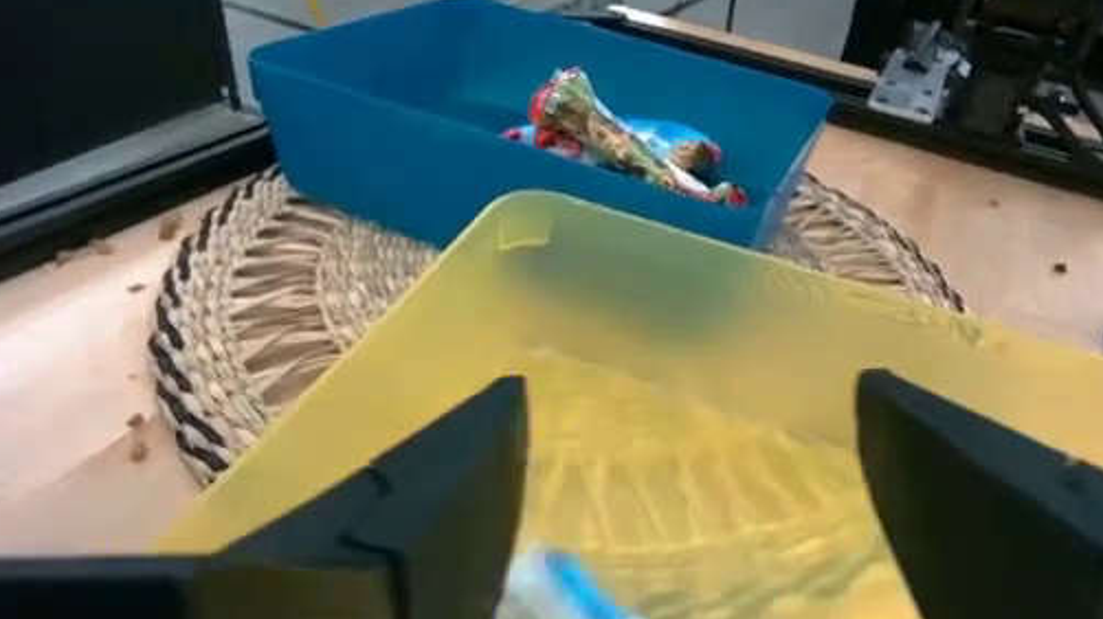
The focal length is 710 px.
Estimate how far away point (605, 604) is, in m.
0.17
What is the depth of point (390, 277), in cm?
31.9
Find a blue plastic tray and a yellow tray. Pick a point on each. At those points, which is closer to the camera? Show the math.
Blue plastic tray: pixel (392, 62), depth: about 42.2 cm
Yellow tray: pixel (691, 350), depth: about 27.2 cm
Depths: 27.2 < 42.2
Answer: yellow tray
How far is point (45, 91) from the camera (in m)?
1.82
